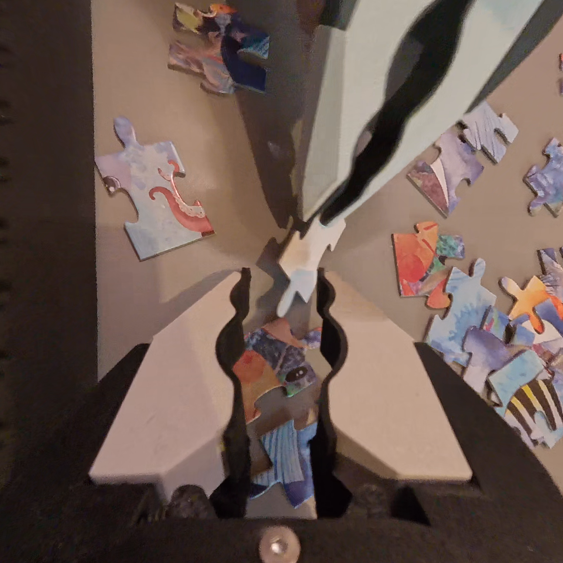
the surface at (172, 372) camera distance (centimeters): 8.2
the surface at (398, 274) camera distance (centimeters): 18.5
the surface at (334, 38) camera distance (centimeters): 10.5
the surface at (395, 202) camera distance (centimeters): 19.6
